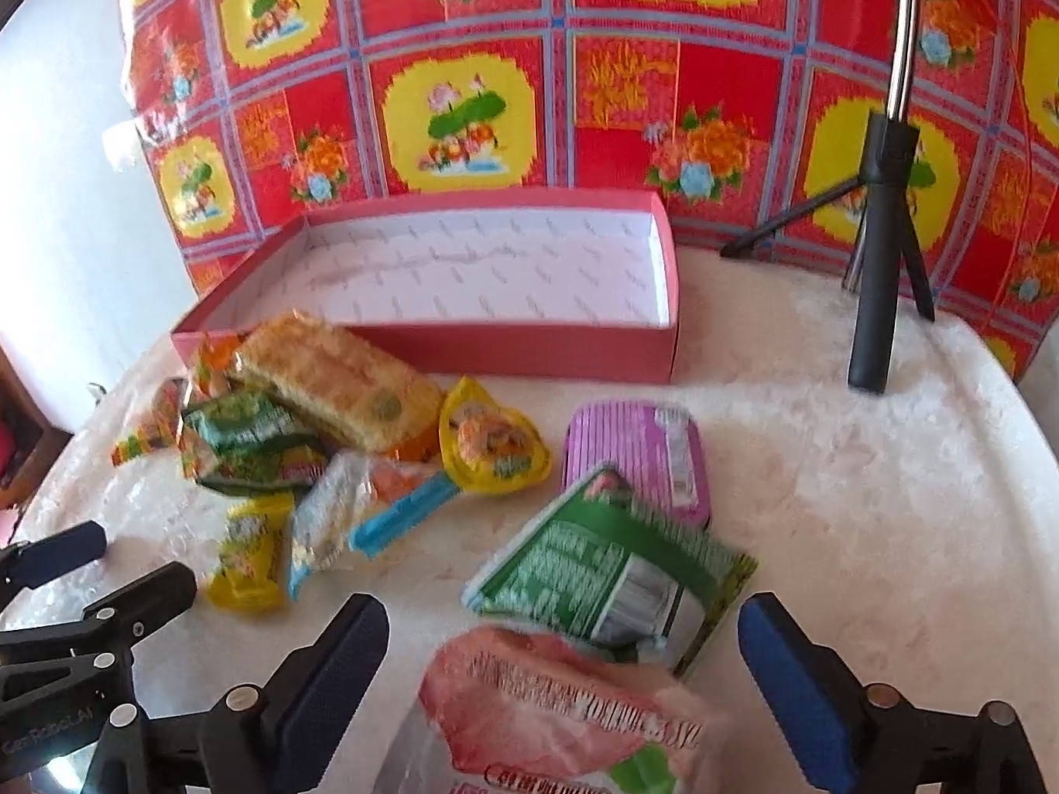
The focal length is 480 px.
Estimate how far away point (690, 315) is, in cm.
23.8
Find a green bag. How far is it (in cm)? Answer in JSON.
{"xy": [610, 580], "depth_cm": 10.8}
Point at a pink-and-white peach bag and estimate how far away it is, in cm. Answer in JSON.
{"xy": [556, 782], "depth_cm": 8.2}
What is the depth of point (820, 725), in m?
0.065
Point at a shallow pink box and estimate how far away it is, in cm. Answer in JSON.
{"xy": [532, 350], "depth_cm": 19.0}
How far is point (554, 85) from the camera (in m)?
0.229
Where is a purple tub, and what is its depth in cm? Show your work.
Pixel: (642, 450)
Opposite edges: (567, 430), (707, 474)
Span in the image = sqrt((707 - 567)^2 + (474 - 430)^2) = 147 px
Real span ≈ 5.0 cm
Distance from the camera = focal length * real span / span in the image = 480 * 5.0 / 147 = 16.3 cm
